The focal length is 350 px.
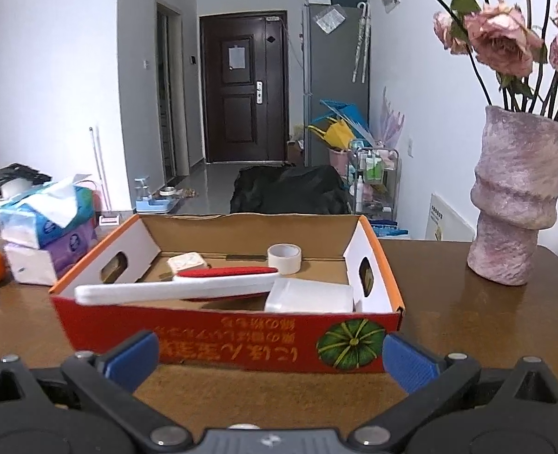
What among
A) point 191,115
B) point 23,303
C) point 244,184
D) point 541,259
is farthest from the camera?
point 191,115

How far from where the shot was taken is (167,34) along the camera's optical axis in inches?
137.65

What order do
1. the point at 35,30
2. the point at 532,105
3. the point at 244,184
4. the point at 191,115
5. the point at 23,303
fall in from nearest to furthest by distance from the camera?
the point at 532,105 → the point at 23,303 → the point at 244,184 → the point at 35,30 → the point at 191,115

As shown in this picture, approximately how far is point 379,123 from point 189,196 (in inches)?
74.25

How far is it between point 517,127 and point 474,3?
0.167m

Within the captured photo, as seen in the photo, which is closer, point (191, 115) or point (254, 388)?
point (254, 388)

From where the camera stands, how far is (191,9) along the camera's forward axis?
153.26 inches

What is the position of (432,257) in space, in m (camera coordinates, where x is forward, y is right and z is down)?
(0.507, 0.242, 0.046)

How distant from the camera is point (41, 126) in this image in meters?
2.466

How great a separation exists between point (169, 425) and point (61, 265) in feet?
1.590

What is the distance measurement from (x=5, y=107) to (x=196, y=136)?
8.429 feet

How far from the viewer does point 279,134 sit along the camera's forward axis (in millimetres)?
4681

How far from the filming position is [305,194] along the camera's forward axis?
1541mm

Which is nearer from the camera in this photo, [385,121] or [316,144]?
[385,121]

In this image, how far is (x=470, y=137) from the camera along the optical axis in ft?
3.429

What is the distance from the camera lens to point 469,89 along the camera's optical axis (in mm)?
1011

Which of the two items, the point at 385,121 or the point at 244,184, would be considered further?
the point at 385,121

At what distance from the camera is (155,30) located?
9.769 feet

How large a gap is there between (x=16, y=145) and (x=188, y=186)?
1934mm

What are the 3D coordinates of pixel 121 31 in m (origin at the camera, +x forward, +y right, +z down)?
(2.306, -1.268, -1.631)

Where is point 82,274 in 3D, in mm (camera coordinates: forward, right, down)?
(340, -219, 50)

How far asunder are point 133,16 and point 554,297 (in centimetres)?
329.0

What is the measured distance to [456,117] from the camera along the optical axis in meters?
1.144
